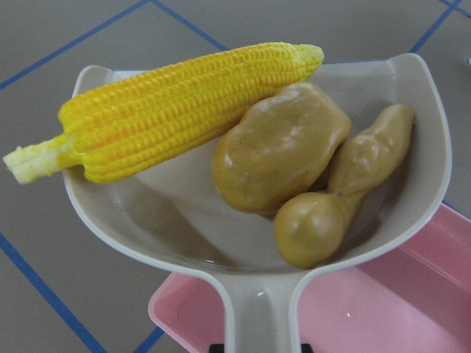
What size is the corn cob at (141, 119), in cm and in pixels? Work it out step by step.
Actual span ≈ 19.3 cm
Edges: (13, 172), (318, 47)
Span in the image = √((318 - 13)² + (172 - 47)²) = 330 px
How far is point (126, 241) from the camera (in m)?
0.177
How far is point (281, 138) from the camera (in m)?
0.179
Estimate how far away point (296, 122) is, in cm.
18.1
